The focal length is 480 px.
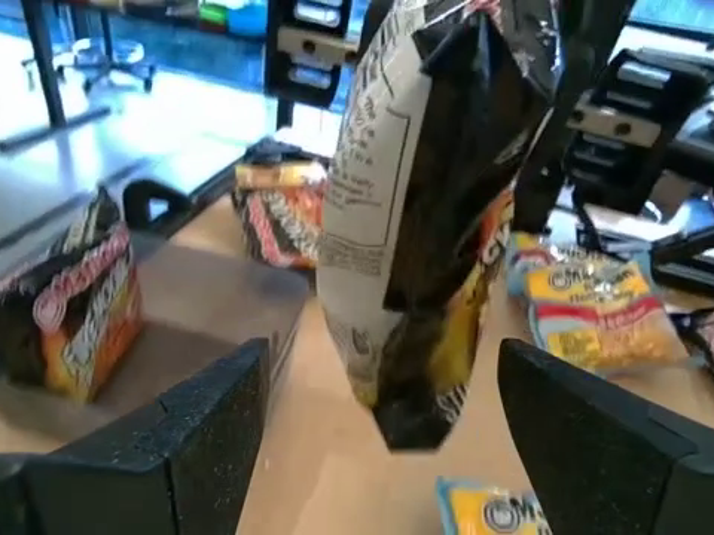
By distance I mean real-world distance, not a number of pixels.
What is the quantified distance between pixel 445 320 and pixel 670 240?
55.2 cm

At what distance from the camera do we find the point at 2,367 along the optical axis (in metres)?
0.269

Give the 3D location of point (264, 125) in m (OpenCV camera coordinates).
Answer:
(-0.605, -0.918, 3.098)

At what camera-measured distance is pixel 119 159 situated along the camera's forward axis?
2434mm

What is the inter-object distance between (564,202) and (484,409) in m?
0.355

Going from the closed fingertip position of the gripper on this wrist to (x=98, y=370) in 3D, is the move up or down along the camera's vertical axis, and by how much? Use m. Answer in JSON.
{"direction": "down", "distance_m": 0.050}

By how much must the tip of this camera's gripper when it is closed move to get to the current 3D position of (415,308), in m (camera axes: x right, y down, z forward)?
(0.008, -0.011, 0.000)

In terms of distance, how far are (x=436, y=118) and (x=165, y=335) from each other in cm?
36.1

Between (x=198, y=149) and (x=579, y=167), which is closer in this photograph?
(x=579, y=167)

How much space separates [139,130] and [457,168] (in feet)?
10.046

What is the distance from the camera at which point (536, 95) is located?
8.3 cm

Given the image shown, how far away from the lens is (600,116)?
21.3 cm

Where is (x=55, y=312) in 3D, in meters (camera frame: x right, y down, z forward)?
(-0.175, 0.026, 0.271)

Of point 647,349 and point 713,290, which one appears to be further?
point 713,290

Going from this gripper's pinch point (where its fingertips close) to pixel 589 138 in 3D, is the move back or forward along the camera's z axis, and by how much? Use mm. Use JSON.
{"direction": "forward", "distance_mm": 114}

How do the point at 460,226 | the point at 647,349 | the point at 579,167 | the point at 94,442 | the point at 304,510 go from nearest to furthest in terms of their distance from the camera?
the point at 94,442 < the point at 460,226 < the point at 579,167 < the point at 304,510 < the point at 647,349

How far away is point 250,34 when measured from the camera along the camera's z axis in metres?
1.735

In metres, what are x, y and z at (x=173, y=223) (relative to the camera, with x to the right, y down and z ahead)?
(-0.201, -0.048, 0.517)

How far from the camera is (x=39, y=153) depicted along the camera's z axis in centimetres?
235.1

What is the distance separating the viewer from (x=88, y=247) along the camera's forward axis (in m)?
0.300

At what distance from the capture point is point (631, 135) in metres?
0.214

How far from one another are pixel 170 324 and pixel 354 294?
1.091 ft

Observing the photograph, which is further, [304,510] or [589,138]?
[304,510]

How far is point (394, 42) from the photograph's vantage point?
93 mm

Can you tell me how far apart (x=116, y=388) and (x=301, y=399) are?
136 millimetres

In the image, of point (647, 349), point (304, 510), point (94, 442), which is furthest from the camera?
point (647, 349)

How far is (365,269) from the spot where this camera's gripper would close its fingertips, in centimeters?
2.0
